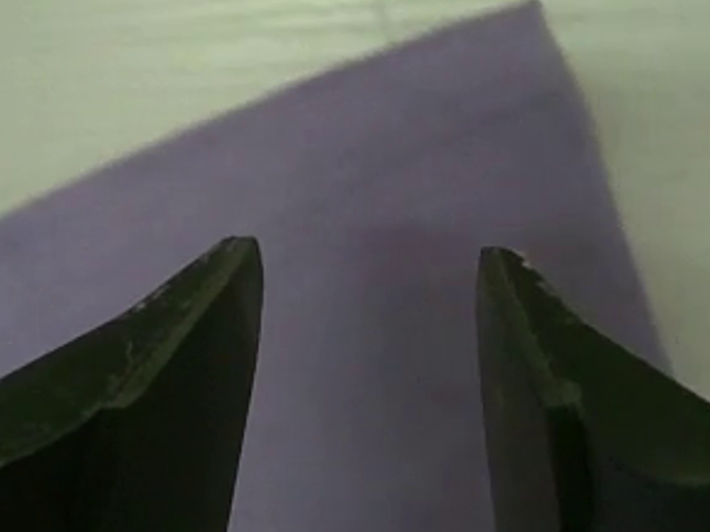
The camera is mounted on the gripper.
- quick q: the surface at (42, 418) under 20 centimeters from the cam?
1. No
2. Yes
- 2.
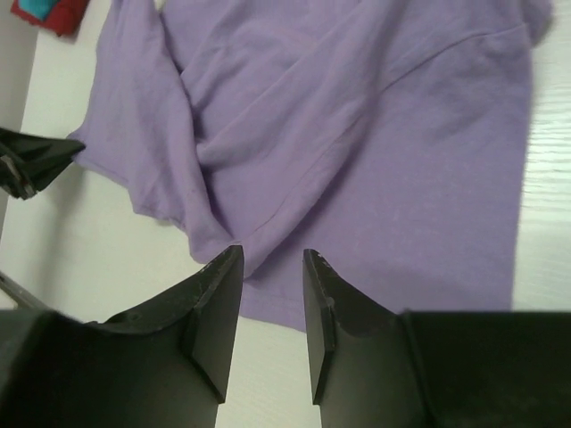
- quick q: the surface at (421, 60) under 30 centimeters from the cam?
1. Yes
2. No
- 1.
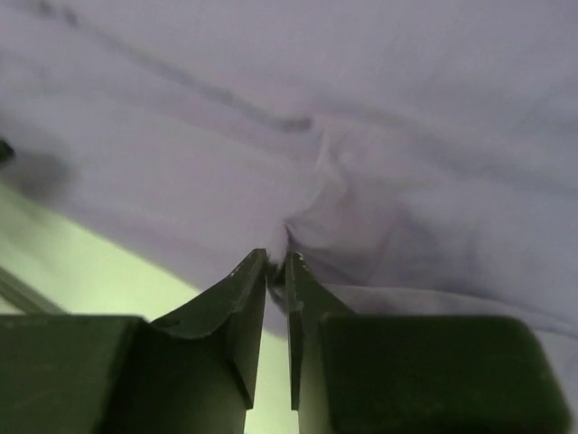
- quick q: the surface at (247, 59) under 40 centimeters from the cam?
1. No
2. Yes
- 2.
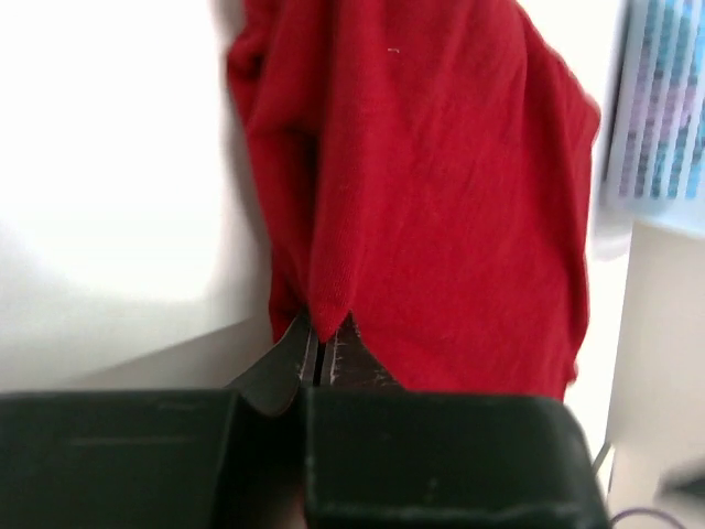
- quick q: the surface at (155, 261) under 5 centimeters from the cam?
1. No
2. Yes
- 1.
